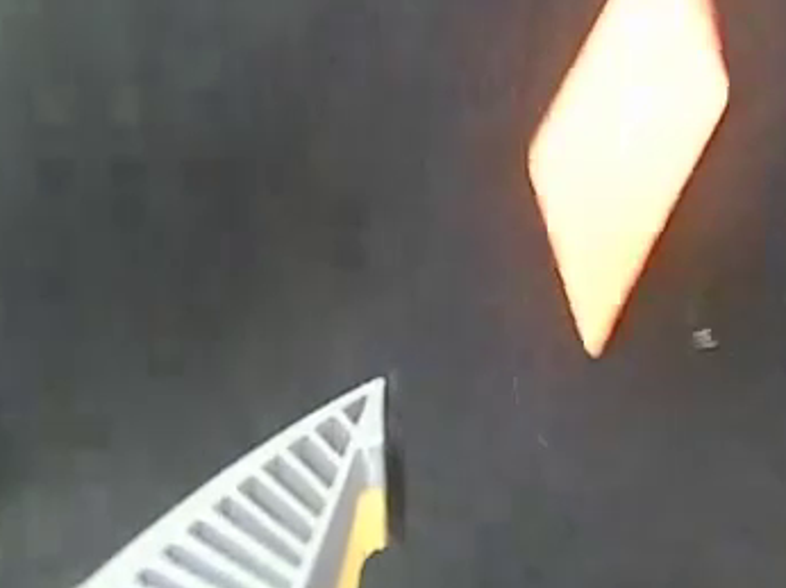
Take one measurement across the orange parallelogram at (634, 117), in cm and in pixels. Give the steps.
Actual size ~ 2.7 cm
Opposite edges: (561, 80), (702, 152)
Size in the image = sqrt((702 - 561)**2 + (152 - 80)**2) = 158 px
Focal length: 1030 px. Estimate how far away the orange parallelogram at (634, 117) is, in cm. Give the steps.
Depth = focal length * actual size / size in the image = 1030 * 2.7 / 158 = 17.6 cm
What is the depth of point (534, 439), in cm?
18.8
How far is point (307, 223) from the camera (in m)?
0.183
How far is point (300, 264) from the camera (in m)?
0.184
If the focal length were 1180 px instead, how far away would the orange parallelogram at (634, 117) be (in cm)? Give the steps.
Depth = focal length * actual size / size in the image = 1180 * 2.7 / 158 = 20.2 cm
